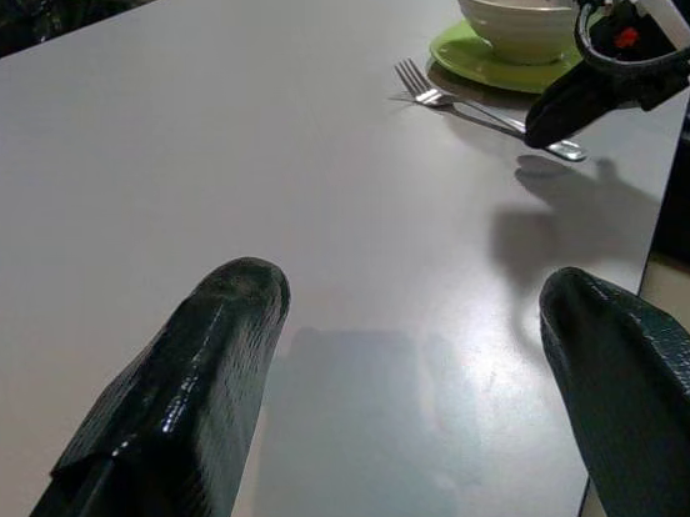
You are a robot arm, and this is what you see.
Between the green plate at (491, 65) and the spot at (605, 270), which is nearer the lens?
the spot at (605, 270)

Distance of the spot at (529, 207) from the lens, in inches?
approx. 11.9 inches

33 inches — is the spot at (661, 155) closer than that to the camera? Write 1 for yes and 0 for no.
1

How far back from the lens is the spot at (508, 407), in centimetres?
approx. 20.7 centimetres

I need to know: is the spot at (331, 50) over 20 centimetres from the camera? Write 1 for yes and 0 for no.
1

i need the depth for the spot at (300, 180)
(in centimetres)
approx. 33.7 centimetres

